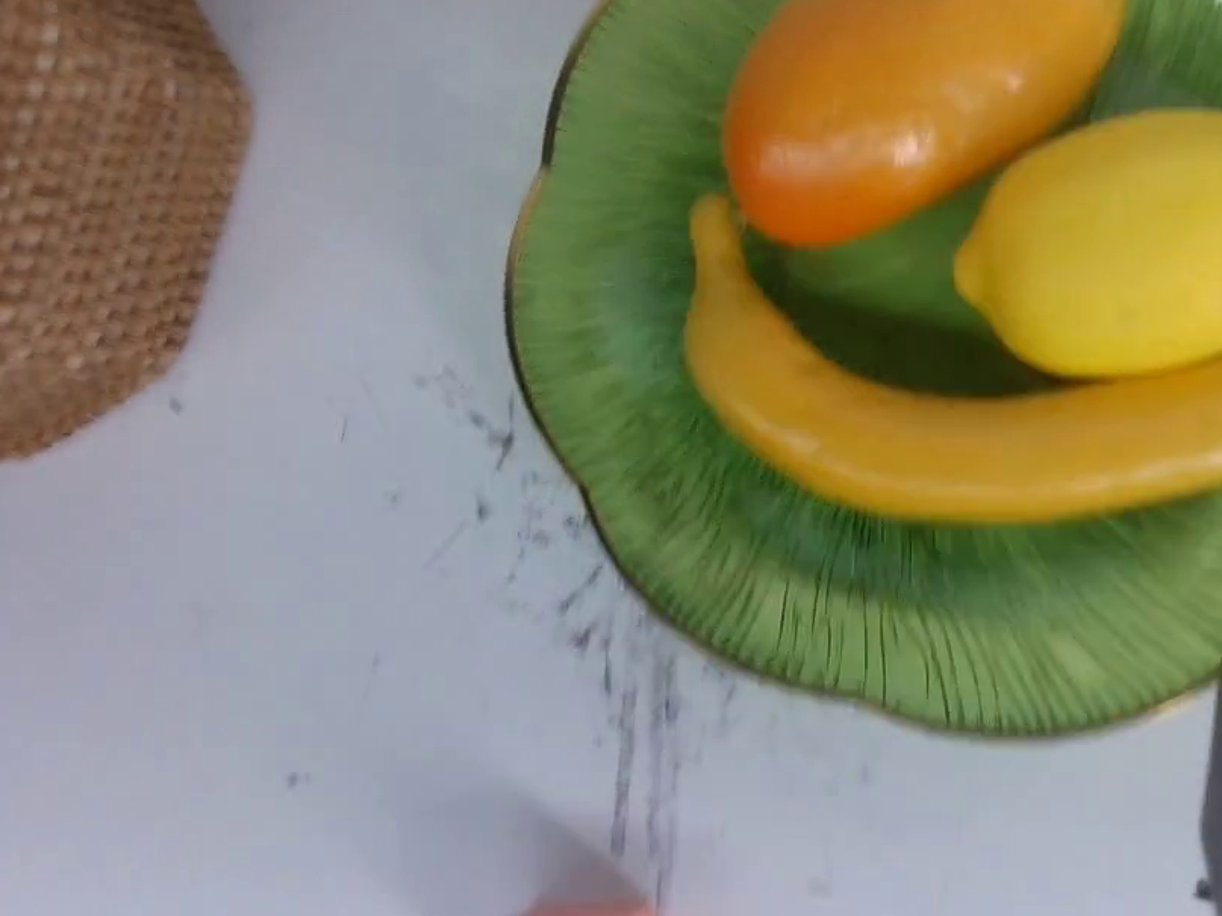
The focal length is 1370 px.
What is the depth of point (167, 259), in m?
0.403
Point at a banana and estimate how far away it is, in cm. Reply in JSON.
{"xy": [1122, 444], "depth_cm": 32.4}
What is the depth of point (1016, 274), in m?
0.318
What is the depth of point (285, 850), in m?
0.412
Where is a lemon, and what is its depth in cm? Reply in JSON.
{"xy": [1150, 247], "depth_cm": 30.7}
